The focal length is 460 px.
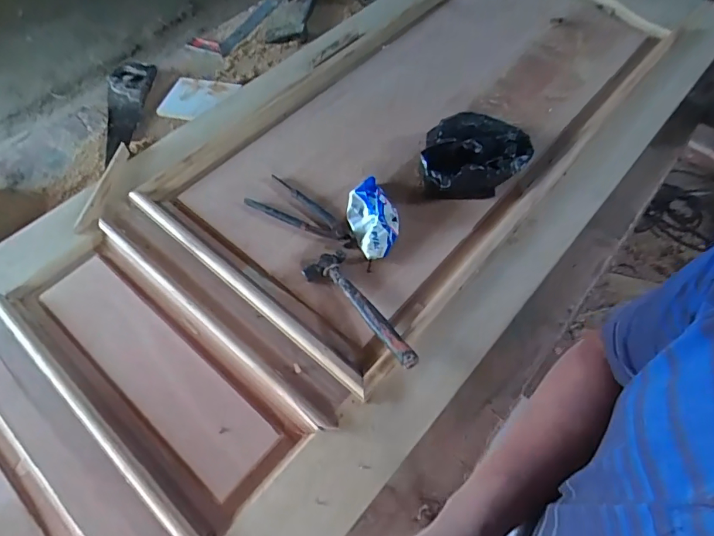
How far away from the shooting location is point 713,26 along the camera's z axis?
44.80 inches

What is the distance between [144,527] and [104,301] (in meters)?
0.361

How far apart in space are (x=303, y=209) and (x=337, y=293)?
18.9cm

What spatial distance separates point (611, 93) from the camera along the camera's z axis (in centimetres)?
100.2

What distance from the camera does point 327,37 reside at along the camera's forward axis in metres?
1.122

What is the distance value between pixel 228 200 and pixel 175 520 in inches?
20.80

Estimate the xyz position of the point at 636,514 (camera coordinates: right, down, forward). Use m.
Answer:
(0.166, 0.146, 0.271)

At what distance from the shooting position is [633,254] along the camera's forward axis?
1.887 m

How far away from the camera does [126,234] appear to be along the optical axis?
0.828m

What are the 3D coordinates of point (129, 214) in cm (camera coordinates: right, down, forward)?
(-43.0, -10.1, 86.7)

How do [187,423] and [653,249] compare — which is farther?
[653,249]

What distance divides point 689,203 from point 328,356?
2108mm

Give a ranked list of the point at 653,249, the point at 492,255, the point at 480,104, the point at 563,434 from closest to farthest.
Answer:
the point at 563,434, the point at 492,255, the point at 480,104, the point at 653,249

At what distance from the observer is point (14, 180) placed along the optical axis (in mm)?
1075

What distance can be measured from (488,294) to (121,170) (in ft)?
2.469

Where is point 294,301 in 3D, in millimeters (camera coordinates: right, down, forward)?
(-103, 55, 759)

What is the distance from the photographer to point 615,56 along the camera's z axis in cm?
108.5

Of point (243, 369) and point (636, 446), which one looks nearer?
point (636, 446)

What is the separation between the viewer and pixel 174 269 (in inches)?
30.64

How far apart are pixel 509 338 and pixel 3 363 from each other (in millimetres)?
800

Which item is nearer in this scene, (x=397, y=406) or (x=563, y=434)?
(x=563, y=434)

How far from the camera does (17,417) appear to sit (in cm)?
66.3

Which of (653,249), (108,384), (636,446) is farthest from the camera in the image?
(653,249)
